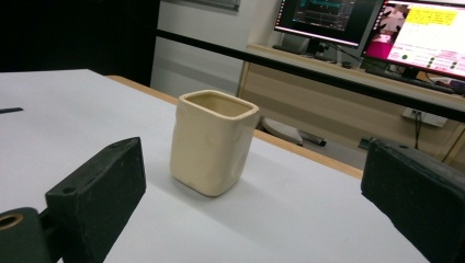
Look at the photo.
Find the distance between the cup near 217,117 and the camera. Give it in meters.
0.241 m
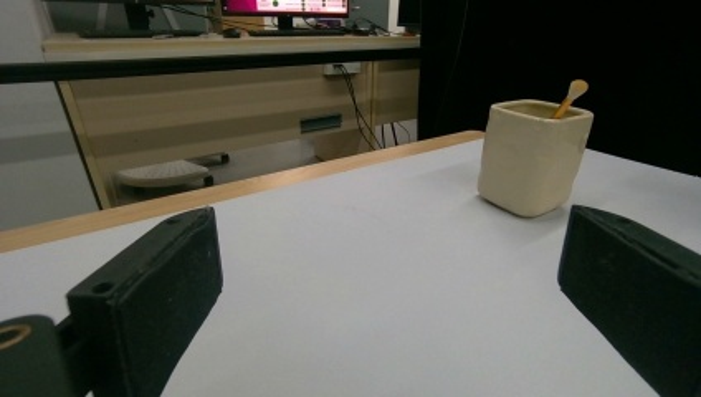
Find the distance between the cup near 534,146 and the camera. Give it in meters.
0.342 m
